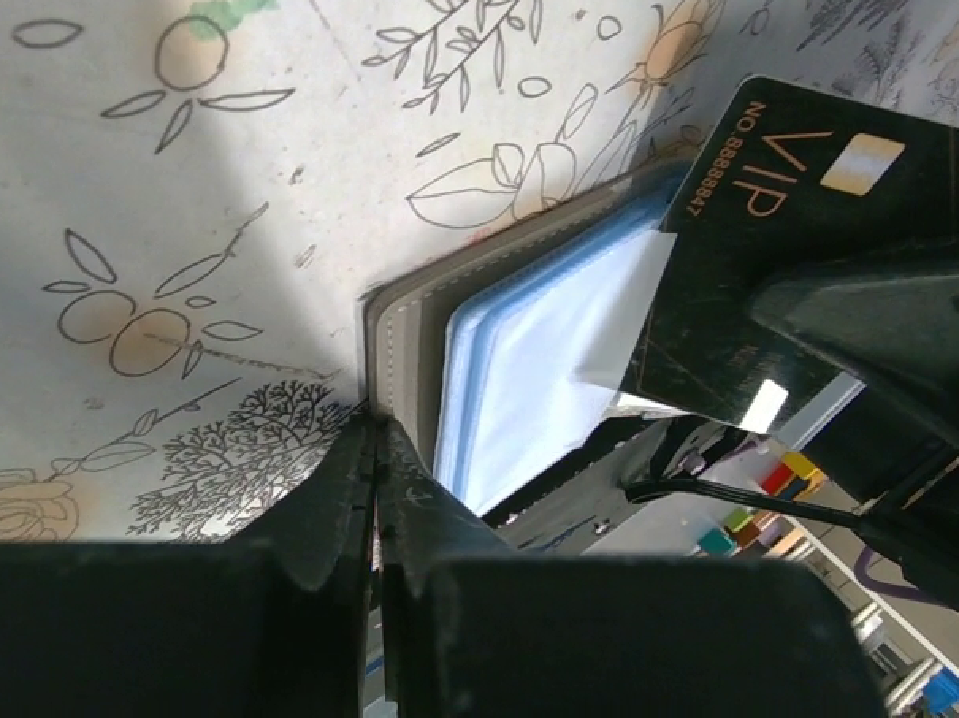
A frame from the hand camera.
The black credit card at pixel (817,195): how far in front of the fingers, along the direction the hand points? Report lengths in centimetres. Estimated 2.4 centimetres.
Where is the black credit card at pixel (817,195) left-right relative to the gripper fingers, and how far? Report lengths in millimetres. About 86 millimetres to the right.
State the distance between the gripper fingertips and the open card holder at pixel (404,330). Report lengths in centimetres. approx 3.0 centimetres
